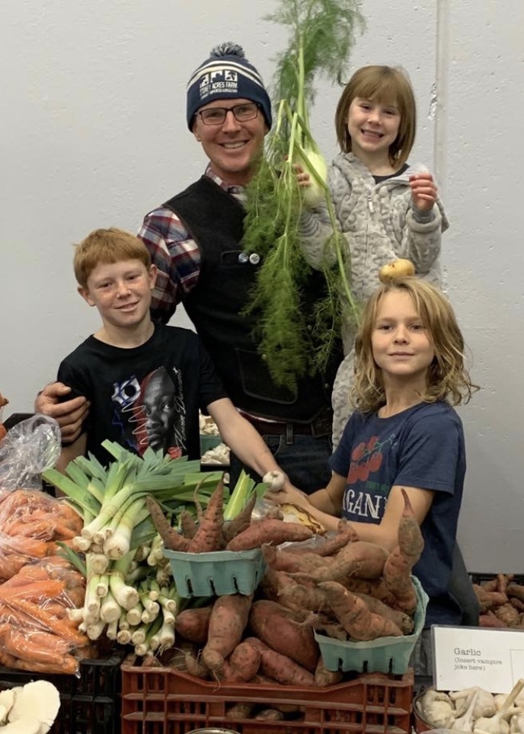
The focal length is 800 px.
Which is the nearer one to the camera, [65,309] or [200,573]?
[200,573]

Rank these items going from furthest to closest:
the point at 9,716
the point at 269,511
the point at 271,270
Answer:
the point at 271,270 > the point at 269,511 > the point at 9,716

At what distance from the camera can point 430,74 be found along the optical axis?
3053 millimetres

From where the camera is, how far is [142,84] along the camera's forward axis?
315 centimetres

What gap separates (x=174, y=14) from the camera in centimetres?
309

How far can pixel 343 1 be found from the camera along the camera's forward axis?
2047 millimetres

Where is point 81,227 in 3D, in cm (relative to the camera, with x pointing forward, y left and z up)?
(328, 74, 57)

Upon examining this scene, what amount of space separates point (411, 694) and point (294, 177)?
1190mm

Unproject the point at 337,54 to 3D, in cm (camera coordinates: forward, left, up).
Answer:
(203, -19, 79)

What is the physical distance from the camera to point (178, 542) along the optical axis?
124cm

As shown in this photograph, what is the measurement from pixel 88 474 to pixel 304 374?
27.9 inches

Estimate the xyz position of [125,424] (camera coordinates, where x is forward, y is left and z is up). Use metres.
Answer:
(2.02, 0.34, -0.14)

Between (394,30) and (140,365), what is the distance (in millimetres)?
1823

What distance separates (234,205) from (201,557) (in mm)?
1159

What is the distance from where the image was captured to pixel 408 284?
169cm

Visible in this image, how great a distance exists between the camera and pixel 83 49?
3146 millimetres

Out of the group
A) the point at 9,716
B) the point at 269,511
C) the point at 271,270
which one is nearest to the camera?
the point at 9,716

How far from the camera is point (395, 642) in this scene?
111 centimetres

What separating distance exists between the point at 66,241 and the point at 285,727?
8.25 ft

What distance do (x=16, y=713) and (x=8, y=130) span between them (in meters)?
2.63

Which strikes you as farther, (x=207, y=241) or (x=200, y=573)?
(x=207, y=241)

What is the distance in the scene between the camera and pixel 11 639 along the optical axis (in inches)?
49.4
